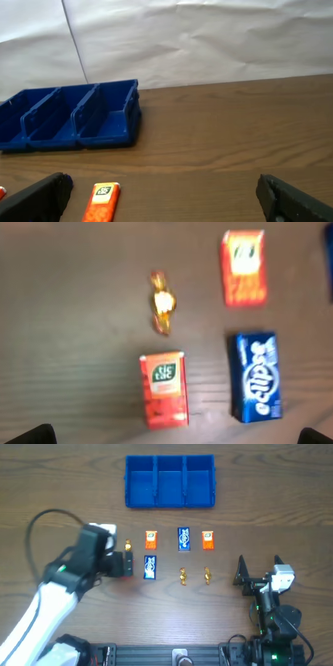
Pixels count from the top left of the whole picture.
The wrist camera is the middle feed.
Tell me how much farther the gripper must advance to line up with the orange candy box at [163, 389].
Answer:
roughly 10.3cm
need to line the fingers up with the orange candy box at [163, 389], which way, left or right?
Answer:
left
